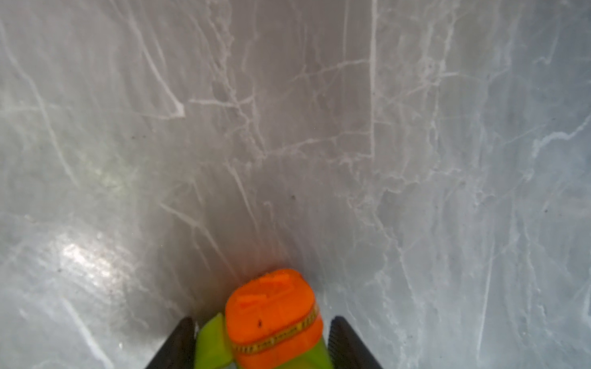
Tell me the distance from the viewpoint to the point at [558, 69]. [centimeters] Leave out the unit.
12.8
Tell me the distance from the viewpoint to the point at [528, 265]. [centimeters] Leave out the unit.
15.2
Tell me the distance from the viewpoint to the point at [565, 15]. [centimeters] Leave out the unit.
12.2
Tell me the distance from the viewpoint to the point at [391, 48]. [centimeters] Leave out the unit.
9.8
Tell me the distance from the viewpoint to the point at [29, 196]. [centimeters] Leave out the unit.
6.9
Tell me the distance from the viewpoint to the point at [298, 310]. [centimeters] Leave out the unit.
8.3
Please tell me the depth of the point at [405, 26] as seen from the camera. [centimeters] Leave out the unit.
9.8
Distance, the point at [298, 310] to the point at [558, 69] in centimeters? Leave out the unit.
14.4
